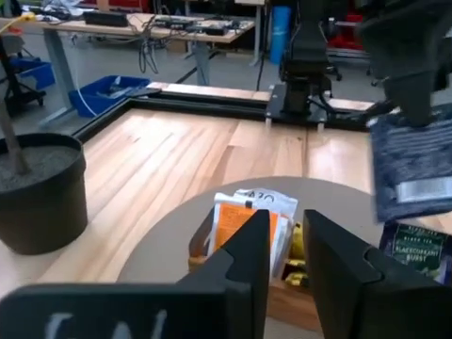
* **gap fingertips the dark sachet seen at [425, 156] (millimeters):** 135
